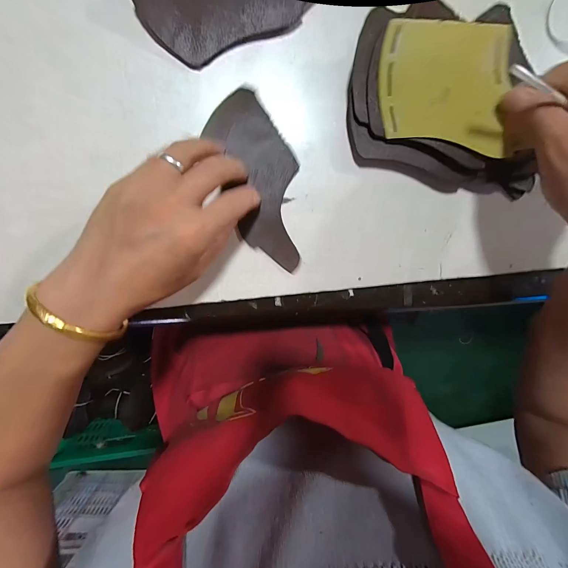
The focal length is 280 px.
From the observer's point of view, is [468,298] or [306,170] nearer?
[306,170]

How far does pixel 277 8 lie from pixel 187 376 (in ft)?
1.24

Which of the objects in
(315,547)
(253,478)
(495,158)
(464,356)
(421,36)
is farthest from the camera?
(464,356)

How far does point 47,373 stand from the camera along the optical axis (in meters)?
0.19

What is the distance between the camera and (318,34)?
0.23 metres

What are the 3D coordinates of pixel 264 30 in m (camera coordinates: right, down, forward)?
(-0.016, -0.205, 0.228)

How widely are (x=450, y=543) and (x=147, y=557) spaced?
0.15 metres

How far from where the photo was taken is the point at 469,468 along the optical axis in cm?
18.1

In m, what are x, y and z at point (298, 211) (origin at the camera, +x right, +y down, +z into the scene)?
(0.013, -0.066, 0.256)

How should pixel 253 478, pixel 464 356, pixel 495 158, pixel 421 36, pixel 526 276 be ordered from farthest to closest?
1. pixel 464 356
2. pixel 526 276
3. pixel 495 158
4. pixel 421 36
5. pixel 253 478

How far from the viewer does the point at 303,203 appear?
256 mm

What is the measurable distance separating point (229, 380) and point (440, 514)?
0.754ft

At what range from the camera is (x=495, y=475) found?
0.621 feet

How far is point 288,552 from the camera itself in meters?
0.15

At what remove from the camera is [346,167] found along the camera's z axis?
252 mm

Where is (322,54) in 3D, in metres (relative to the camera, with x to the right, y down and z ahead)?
(0.033, -0.193, 0.238)

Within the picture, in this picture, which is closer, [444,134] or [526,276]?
[444,134]

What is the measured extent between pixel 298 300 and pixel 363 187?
0.12 m

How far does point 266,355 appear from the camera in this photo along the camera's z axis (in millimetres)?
332

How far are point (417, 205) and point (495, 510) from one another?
0.735 feet

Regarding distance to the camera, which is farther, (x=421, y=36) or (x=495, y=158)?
(x=495, y=158)

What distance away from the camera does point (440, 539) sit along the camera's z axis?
14.4cm

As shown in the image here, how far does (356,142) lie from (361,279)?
0.392 ft
